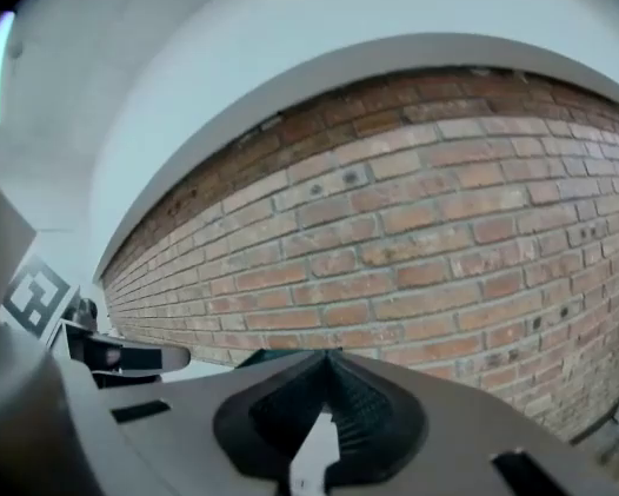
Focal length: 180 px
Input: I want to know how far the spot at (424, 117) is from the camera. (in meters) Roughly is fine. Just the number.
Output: 0.32
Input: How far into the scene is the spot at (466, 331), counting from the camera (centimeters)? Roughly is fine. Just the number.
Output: 28
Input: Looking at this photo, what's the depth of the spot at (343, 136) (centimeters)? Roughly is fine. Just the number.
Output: 40
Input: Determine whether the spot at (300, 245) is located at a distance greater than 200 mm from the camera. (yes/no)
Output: Yes
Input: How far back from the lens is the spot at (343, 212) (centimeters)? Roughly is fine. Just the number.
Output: 40
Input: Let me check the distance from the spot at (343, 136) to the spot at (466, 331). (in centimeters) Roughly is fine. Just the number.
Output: 54
